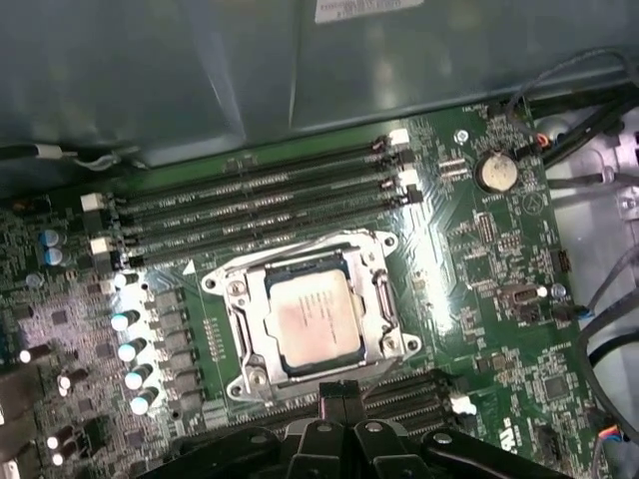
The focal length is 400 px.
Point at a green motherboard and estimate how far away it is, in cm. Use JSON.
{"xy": [477, 264], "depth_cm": 21.4}
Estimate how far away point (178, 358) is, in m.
0.19
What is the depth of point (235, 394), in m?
0.20
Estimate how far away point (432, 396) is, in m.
0.20
